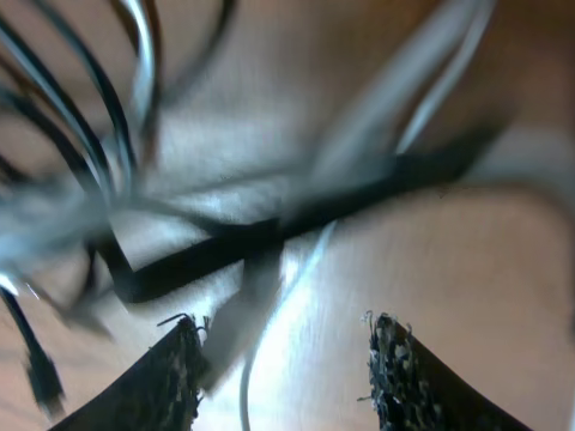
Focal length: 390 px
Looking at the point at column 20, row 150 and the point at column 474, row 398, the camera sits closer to the point at column 474, row 398.
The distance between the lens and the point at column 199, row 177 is 6 inches.
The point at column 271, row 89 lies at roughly 5 inches from the camera.
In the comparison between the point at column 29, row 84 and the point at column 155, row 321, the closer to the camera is the point at column 29, row 84.
